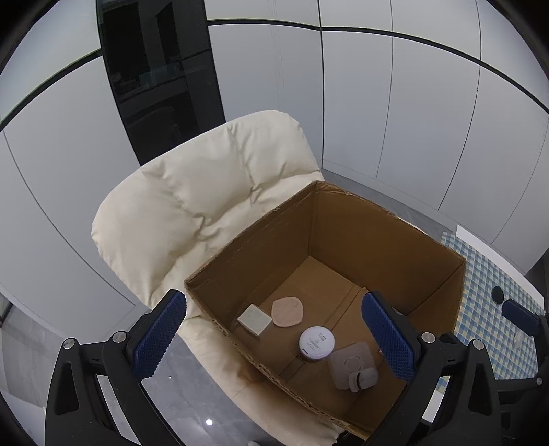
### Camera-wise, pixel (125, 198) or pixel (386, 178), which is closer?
pixel (125, 198)

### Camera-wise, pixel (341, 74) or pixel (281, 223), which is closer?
pixel (281, 223)

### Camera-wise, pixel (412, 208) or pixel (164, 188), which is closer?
pixel (164, 188)

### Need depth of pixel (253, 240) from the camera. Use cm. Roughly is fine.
32

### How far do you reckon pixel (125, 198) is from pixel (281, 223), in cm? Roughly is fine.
27

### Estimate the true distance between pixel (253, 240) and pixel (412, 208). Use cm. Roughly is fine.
133

